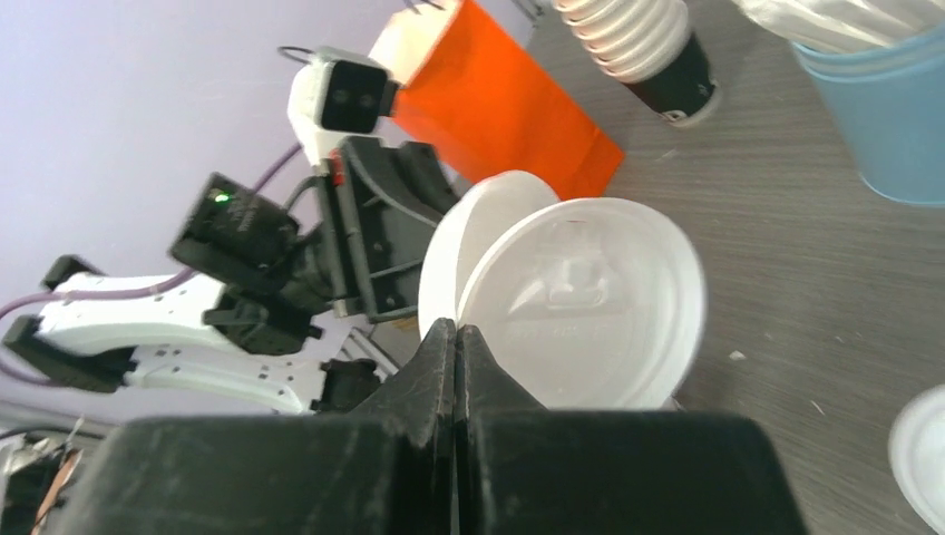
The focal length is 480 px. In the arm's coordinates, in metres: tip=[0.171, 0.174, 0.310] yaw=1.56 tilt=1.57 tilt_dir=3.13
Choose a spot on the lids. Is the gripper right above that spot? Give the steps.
Lids: pixel (590, 301)
Where the gripper would land: (799, 504)
Error right in the image ≈ 0.026 m (measured parallel to the ground, though from here the point appears left of the landing spot)
Error up in the image ≈ 0.016 m
Image right, in the arm's axes = (cos(yaw), sin(yaw)) = (cos(1.56), sin(1.56)) = (0.011, 1.000)
Image up, in the arm's axes = (-sin(yaw), cos(yaw)) = (-1.000, 0.011)
Move = error right × image right + error up × image up = 0.026 × (0.011, 1.000) + 0.016 × (-1.000, 0.011) = (-0.016, 0.026) m
Target = tip + move = (0.171, 0.174) + (-0.016, 0.026) = (0.155, 0.200) m
Length of the move = √((-0.016)² + 0.026²) = 0.031 m
Lined up (within 0.02 m)? 0.031 ≥ 0.02, so no
